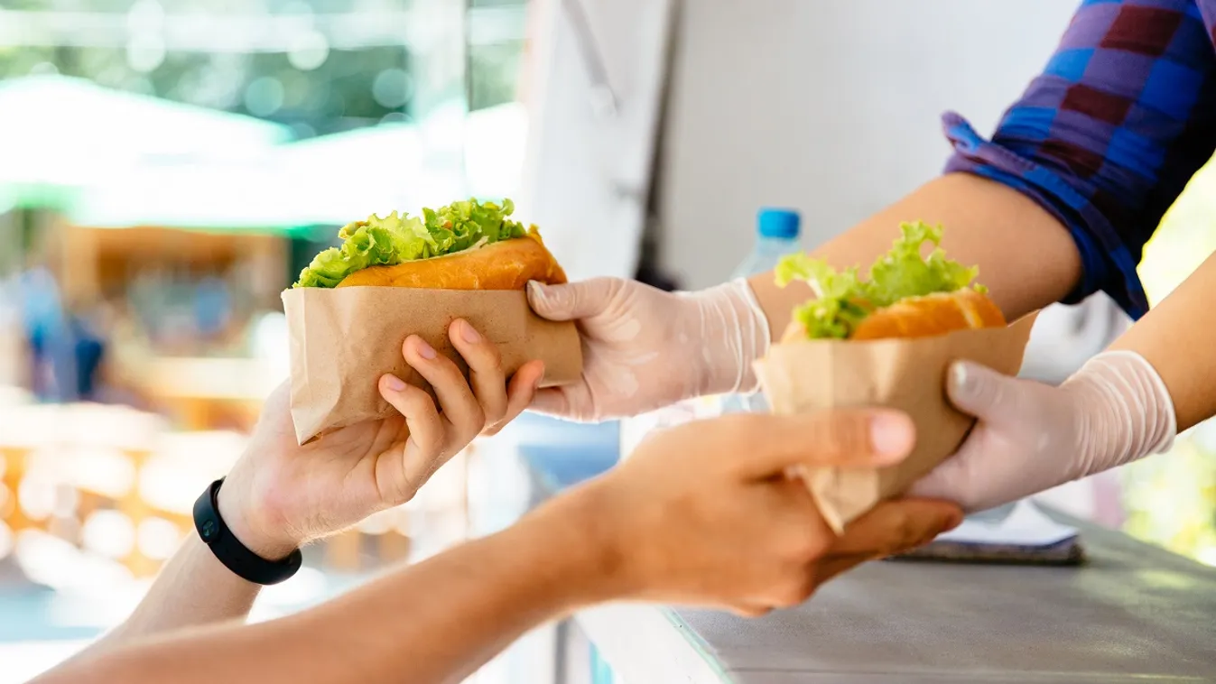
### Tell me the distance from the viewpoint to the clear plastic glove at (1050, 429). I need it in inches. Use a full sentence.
The clear plastic glove at (1050, 429) is at a depth of 29.3 inches.

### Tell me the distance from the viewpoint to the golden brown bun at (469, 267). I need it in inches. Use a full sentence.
The golden brown bun at (469, 267) is at a depth of 36.1 inches.

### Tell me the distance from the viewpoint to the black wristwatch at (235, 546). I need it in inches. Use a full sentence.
The black wristwatch at (235, 546) is at a depth of 35.8 inches.

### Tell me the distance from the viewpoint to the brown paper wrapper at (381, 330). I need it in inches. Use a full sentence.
The brown paper wrapper at (381, 330) is at a depth of 34.5 inches.

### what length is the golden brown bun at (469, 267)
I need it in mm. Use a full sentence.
Along its longest axis, the golden brown bun at (469, 267) measures 121 millimetres.

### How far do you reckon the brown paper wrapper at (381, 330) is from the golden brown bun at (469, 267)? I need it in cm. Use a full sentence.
The direct distance between the brown paper wrapper at (381, 330) and the golden brown bun at (469, 267) works out to 6.9 centimetres.

